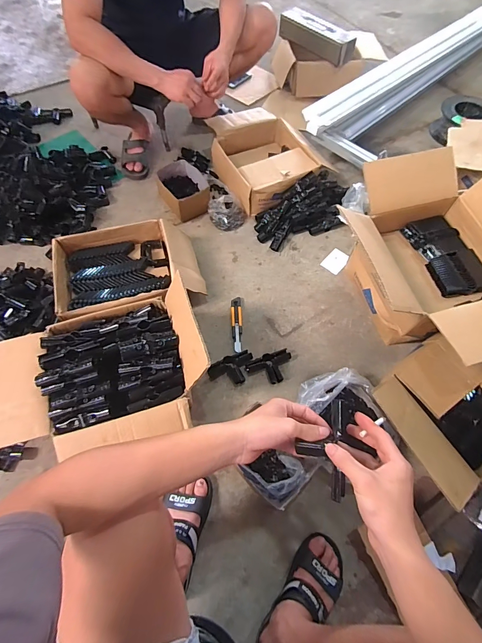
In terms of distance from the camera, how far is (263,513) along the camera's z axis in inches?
30.66

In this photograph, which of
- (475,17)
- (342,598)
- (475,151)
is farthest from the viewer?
(475,17)

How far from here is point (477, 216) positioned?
870 mm

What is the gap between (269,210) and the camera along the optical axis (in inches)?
46.08

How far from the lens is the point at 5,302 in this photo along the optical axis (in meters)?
0.927

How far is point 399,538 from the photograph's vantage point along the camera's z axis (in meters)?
0.350

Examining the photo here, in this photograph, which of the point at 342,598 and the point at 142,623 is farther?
the point at 342,598

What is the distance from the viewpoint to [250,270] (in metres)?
1.117

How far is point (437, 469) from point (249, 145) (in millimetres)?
1239

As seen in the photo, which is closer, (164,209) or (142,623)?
(142,623)

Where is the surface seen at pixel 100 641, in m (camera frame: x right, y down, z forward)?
(-0.162, 0.369, 0.378)

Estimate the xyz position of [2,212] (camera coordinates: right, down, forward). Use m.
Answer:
(-0.809, -0.369, 1.114)

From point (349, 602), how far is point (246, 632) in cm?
22.8

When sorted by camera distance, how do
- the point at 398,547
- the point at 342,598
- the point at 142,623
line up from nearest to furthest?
the point at 398,547, the point at 142,623, the point at 342,598

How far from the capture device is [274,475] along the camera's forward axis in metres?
0.800

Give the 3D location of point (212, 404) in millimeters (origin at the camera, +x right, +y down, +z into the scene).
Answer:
(-79, 231, 908)

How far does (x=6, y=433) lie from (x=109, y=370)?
252 millimetres

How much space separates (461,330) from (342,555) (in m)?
0.569

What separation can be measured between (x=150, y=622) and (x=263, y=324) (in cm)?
73.0

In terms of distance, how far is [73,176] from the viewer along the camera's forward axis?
120.6cm

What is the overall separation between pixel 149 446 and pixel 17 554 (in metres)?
0.143

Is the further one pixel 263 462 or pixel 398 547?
pixel 263 462

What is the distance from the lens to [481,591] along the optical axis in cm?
68.5
